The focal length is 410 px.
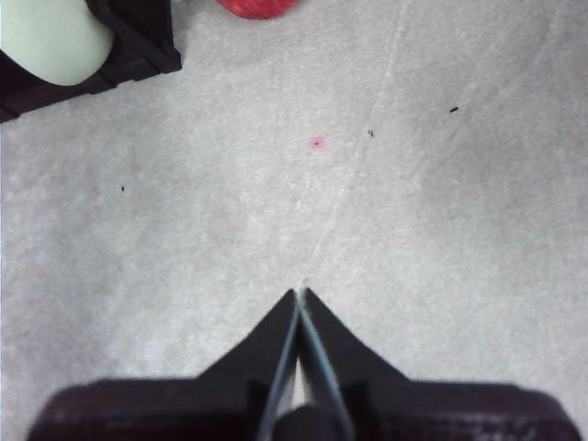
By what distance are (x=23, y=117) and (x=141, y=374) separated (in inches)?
9.84

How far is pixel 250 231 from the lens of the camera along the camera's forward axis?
293 mm

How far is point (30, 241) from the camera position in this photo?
1.143 feet

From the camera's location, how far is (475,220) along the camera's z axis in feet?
0.823

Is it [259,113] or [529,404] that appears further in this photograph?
[259,113]

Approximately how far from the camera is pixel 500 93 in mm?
255

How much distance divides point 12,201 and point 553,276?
41.4cm

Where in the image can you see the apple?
(257, 6)

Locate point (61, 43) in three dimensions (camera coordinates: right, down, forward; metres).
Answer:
(-0.141, -0.103, 0.243)

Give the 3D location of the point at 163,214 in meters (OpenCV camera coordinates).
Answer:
(-0.105, -0.004, 0.315)

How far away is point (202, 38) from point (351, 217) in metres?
0.184

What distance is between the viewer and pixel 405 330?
0.255 m

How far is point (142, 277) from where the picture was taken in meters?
0.313

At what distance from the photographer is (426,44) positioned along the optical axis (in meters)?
0.271

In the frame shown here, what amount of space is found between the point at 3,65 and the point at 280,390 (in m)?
0.399

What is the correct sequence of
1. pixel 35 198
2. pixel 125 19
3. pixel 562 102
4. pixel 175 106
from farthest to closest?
pixel 35 198 → pixel 175 106 → pixel 125 19 → pixel 562 102

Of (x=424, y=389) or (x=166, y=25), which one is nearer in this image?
(x=424, y=389)

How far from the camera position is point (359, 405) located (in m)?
0.061
